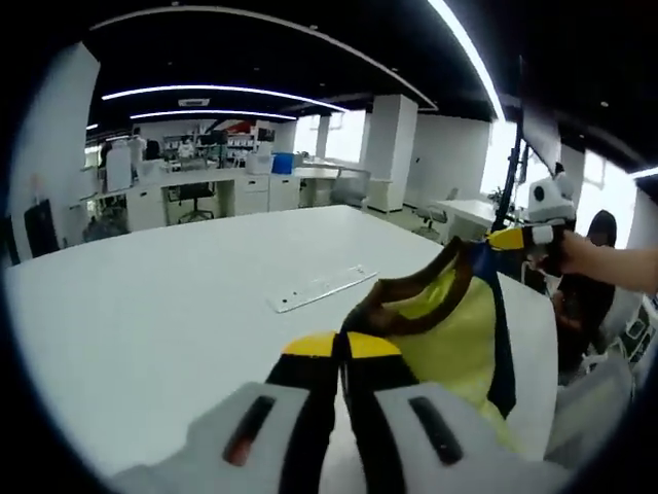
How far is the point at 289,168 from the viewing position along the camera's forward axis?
2.51 meters

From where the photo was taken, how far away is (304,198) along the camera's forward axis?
10.825 ft

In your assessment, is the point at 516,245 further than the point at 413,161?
No

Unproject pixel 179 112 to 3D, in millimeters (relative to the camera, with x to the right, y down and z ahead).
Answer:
(-4480, -3608, 4014)

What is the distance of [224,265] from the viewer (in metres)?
0.50

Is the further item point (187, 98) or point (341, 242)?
point (187, 98)

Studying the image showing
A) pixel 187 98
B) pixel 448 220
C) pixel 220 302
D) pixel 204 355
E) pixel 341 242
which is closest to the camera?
pixel 204 355

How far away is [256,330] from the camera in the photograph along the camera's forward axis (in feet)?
1.09

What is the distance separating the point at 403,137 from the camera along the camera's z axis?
13.309 ft

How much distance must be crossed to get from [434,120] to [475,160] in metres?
1.40

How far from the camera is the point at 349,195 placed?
284.8 centimetres

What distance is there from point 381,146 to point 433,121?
167.7 centimetres

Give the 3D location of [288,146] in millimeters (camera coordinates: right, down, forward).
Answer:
(-1558, -2932, 6163)

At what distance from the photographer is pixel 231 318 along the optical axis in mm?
345

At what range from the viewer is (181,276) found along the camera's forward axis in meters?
0.42

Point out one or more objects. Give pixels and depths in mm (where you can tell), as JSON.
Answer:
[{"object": "garment", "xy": [452, 329]}, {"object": "pale flat strip", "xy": [322, 288], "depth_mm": 483}, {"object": "wide white desk", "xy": [175, 300], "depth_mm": 343}]

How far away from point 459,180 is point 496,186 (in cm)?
90.6

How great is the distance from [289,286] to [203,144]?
6.21 m
